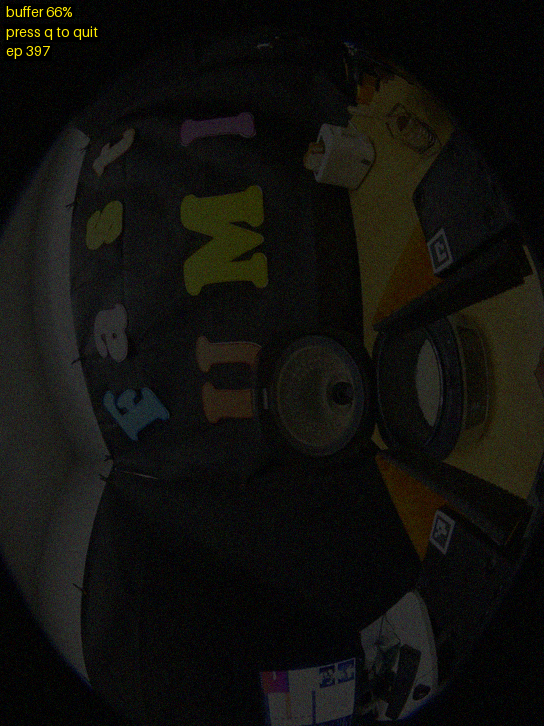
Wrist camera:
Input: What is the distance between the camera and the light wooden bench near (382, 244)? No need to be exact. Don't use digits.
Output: fifty-four centimetres
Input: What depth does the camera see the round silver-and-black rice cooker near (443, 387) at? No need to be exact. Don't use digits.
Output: twenty-one centimetres
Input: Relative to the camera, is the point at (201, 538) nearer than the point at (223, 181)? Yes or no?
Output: no
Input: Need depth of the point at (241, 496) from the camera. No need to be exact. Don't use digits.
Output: eighty-six centimetres
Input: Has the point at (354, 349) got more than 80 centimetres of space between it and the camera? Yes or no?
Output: no
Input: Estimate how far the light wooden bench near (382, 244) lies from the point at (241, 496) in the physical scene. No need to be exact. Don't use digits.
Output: one hundred one centimetres
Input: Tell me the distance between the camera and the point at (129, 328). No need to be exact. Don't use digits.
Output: seventy-four centimetres
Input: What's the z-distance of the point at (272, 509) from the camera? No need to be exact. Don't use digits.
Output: eighty centimetres
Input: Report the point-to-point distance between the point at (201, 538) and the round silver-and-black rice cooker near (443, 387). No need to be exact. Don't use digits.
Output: ninety-four centimetres
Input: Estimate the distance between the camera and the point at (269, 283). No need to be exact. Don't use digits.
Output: seventy-one centimetres
